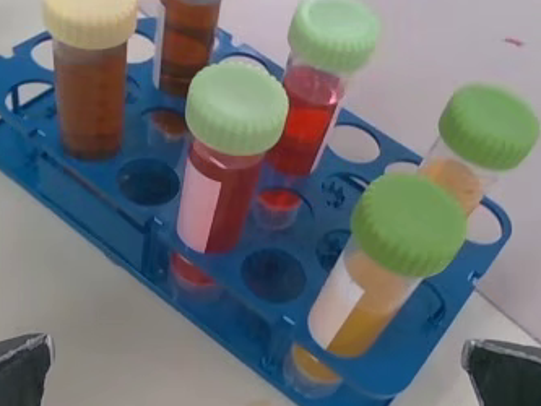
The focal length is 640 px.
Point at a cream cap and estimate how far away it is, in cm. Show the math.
Pixel: (86, 0)
Endpoints: (43, 8), (135, 8)
Size in pixels = 135 - 43 = 92 px
True size ≈ 3.2 cm
Distance from the camera = focal length * true size / size in pixels = 640 * 3.2 / 92 = 22.3 cm
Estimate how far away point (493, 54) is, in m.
0.462
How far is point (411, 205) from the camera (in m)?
0.201
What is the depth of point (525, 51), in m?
0.473
